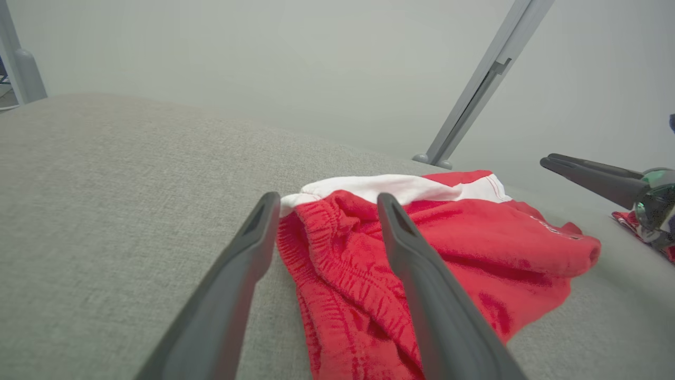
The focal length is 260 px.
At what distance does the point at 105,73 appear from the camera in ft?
1.90

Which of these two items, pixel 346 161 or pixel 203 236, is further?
pixel 346 161

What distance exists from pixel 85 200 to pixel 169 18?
1.669ft

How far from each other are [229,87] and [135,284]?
54.7cm

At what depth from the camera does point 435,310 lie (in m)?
0.06

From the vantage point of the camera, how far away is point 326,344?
0.13 m

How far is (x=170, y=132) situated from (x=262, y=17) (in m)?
0.36

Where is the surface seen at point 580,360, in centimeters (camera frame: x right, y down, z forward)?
(17.2, 12.5, 17.1)

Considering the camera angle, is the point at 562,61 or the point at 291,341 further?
the point at 562,61

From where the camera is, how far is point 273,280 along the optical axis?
0.529 feet

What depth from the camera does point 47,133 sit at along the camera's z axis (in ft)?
0.72

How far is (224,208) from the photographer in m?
0.20

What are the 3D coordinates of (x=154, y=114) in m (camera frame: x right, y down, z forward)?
(-0.210, -0.079, 0.294)

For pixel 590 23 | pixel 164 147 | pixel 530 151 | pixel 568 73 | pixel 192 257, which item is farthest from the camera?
pixel 530 151

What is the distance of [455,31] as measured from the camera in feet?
1.66

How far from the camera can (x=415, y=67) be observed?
54.9cm

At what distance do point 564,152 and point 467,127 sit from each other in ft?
0.93

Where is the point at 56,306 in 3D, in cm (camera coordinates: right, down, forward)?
(-14.0, 6.2, 12.1)

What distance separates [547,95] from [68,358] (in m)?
0.81

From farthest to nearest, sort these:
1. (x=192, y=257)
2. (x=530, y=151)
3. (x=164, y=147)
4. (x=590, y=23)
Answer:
(x=530, y=151)
(x=590, y=23)
(x=164, y=147)
(x=192, y=257)

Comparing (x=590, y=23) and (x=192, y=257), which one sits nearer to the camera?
(x=192, y=257)

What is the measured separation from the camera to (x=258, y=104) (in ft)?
2.01

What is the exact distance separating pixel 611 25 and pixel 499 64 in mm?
221
